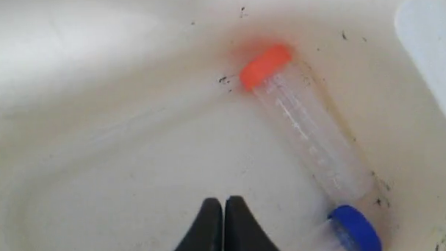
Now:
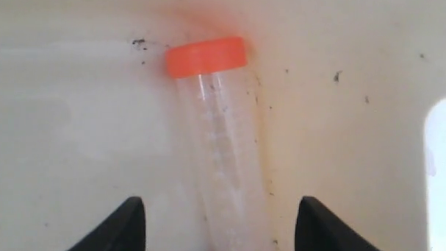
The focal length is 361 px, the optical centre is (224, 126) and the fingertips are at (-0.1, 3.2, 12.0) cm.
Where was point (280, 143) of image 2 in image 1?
[341, 99]
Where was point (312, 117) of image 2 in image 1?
[348, 70]
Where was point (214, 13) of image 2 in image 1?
[260, 39]
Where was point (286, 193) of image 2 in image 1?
[366, 134]
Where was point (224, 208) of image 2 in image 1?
[318, 157]
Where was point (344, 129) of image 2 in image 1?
[366, 66]
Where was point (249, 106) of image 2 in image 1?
[309, 85]
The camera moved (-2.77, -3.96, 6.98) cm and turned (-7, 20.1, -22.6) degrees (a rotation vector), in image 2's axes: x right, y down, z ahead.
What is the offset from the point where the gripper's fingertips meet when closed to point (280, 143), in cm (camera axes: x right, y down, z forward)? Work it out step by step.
Same point in image 1: (341, 99)
Lens distortion: small
Corrected for the turn = (341, 99) rotated by (7, -20.1, 22.6) degrees = (224, 79)
Shift in y = 79 - 143 = -64 px
Pixels from centre = 79 - 126 = -47 px
Depth = (focal length * move down - pixels from centre * move ahead) / shift = (361 * (-3.96) - (-47) * 6.98) / (-64) = (-1429.56 - (-328.06)) / (-64) = -1101.5 / (-64) = 17.2 cm
Right of the camera = (x - centre x) * depth / focal length = (280 - 224) * 17.2 / 361 = 2.7 cm
Down from the camera = (y - centre y) * depth / focal length = (143 - 126) * 17.2 / 361 = 0.8 cm
From the fingertips = (right, down, depth) - fingertips = (2.7, 0.8, 17.2) - (-0.1, 3.2, 12.0) = (2.8, -2.4, 5.2) cm
Between the fingers? no
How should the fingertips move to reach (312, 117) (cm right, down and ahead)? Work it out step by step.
Same point in image 1: (348, 70)
Lens distortion: small
Corrected for the turn = (348, 70) rotated by (7, -20.1, 22.6) degrees = (240, 56)
Shift in x = 240 - 312 = -72 px
Pixels from centre = 240 - 224 = 16 px
Depth = (focal length * move right - pixels from centre * move ahead) / shift = (361 * (-2.77) - 16 * 6.98) / (-72) = (-999.97 - 111.68) / (-72) = -1111.65 / (-72) = 15.4 cm
Right of the camera = (x - centre x) * depth / focal length = (312 - 224) * 15.4 / 361 = 3.8 cm
Down from the camera = (y - centre y) * depth / focal length = (117 - 126) * 15.4 / 361 = -0.4 cm
From the fingertips = (right, down, depth) - fingertips = (3.8, -0.4, 15.4) - (-0.1, 3.2, 12.0) = (3.9, -3.6, 3.4) cm
Between the fingers? no
